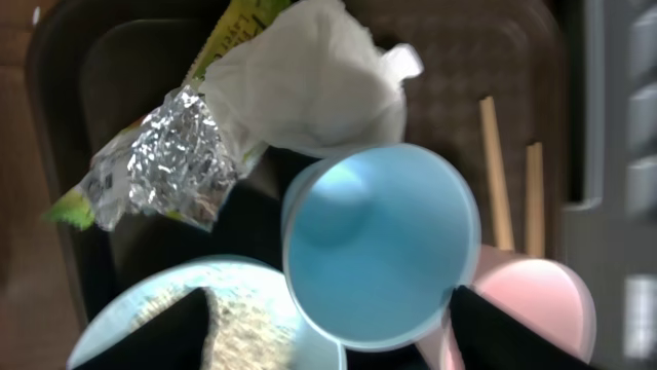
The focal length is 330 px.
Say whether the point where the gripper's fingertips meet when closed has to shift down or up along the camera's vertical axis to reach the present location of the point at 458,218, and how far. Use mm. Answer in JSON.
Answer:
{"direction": "up", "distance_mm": 21}

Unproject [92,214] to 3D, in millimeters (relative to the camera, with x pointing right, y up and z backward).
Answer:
(-89, -11, -123)

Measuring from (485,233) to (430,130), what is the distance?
85 millimetres

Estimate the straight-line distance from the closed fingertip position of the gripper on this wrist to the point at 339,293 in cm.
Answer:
4.2

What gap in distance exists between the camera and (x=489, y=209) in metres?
0.23

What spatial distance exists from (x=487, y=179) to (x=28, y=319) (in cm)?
27.7

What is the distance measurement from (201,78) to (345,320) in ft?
0.41

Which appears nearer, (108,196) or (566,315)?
(108,196)

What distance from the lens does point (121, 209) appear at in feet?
0.41

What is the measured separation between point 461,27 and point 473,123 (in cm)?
6.2

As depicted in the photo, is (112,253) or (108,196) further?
(112,253)

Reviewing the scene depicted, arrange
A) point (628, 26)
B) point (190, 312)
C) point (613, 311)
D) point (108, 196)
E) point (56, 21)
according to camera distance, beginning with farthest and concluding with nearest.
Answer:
point (613, 311) → point (628, 26) → point (56, 21) → point (108, 196) → point (190, 312)

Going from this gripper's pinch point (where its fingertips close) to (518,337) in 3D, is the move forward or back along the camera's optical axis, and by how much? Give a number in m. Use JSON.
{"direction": "back", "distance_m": 0.031}

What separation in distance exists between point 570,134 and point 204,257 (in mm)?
246

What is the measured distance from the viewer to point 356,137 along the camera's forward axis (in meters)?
0.20

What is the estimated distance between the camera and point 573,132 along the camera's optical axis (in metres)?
0.22

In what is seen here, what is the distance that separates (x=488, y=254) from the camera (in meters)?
0.15

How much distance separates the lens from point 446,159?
21.8 centimetres

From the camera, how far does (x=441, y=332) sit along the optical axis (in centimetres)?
13.6

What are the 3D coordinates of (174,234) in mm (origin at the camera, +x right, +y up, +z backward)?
(-85, -27, -180)

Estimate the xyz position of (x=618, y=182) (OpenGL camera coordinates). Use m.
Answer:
(0.174, 0.002, -0.199)

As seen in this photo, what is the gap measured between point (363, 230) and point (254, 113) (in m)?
0.08

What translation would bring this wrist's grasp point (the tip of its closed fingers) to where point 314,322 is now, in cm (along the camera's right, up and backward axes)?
(-0.5, -1.4, -2.0)

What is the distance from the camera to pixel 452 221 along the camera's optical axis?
0.440 feet

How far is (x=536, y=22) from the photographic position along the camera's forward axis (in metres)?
0.22

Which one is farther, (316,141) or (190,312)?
(316,141)

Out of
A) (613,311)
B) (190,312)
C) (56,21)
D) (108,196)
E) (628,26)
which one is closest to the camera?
(190,312)
